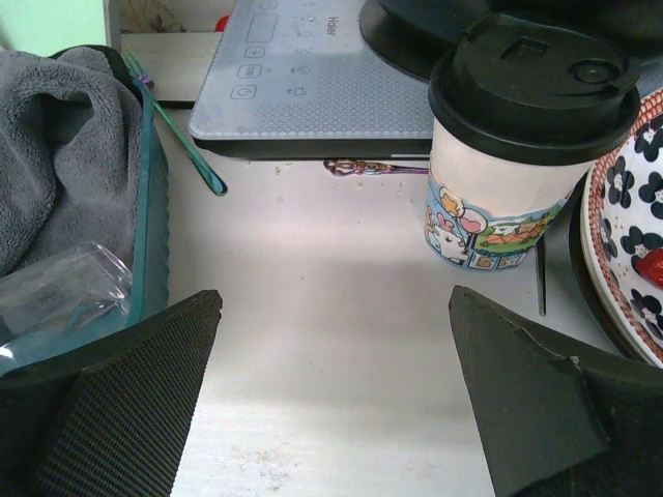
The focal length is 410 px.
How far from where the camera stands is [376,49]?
0.307 m

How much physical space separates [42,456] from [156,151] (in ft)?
0.754

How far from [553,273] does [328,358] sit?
0.486 ft

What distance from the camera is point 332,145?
10.55 inches

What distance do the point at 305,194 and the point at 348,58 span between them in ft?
0.362

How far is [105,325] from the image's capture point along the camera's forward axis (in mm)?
186

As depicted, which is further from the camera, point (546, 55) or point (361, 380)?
point (361, 380)

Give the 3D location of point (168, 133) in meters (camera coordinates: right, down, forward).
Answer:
(-0.141, -0.100, 0.344)

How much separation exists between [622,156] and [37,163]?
340 millimetres

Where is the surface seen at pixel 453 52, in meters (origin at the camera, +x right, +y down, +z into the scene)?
(0.057, -0.096, 0.195)

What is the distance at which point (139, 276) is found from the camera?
0.611 feet

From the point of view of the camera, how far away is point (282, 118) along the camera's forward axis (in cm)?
27.2

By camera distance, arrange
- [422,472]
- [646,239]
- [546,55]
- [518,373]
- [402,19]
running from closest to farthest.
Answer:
[518,373]
[546,55]
[422,472]
[646,239]
[402,19]

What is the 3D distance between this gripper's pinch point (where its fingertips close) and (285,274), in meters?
0.113

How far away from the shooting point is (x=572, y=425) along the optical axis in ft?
0.237

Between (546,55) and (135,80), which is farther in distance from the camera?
(135,80)

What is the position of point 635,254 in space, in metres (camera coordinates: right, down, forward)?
(0.159, 0.002, 0.213)

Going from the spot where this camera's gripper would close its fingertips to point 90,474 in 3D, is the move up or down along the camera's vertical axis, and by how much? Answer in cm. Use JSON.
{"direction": "down", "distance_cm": 2.4}

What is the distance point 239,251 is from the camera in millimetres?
271

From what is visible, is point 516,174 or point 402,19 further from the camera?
point 402,19

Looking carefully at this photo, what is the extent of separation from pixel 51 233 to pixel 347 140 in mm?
204

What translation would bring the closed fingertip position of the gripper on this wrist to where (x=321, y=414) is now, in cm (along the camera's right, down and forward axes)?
(-0.1, 6.7, 6.1)

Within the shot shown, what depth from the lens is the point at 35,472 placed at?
64 millimetres

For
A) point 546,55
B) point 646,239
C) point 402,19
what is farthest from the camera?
point 402,19

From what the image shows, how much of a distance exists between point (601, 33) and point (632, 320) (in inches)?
5.47

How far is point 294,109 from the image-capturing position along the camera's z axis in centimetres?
27.6

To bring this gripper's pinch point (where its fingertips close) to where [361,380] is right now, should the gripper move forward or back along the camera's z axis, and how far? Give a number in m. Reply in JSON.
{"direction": "forward", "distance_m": 0.070}
